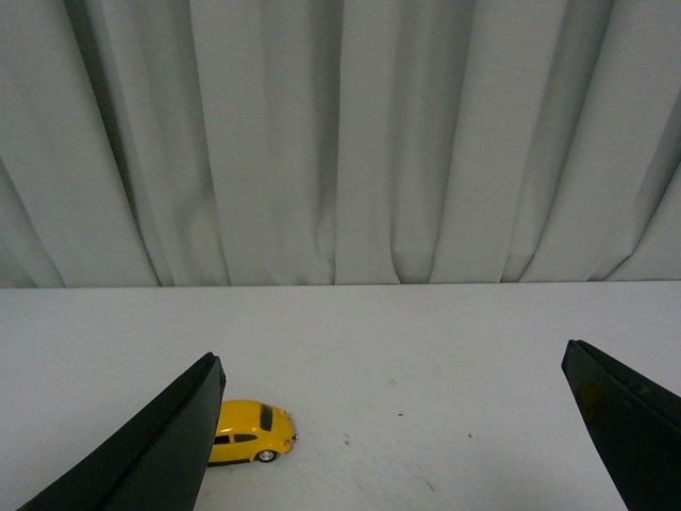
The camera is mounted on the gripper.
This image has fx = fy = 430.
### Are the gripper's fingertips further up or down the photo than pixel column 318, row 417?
up

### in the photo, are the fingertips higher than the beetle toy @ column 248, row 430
yes

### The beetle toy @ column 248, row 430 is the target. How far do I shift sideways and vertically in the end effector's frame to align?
left 8.4 centimetres; down 22.4 centimetres

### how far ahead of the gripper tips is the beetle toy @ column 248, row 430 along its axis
15.4 centimetres

